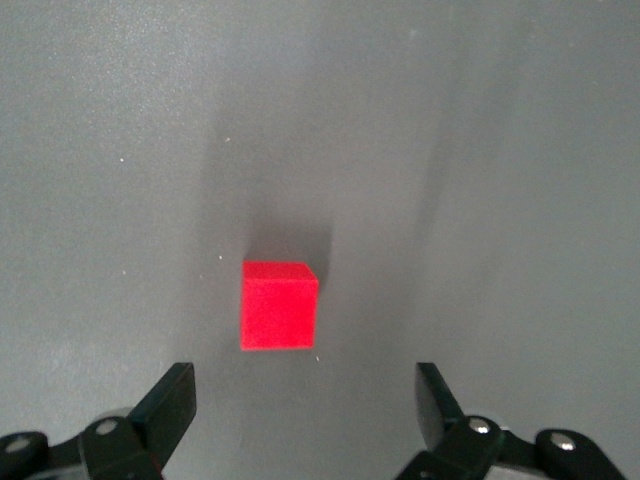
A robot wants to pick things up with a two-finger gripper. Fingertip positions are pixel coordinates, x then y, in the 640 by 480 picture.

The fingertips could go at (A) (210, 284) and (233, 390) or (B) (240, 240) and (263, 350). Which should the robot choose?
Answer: B

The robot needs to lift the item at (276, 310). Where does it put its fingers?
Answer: [[216, 296], [323, 294]]

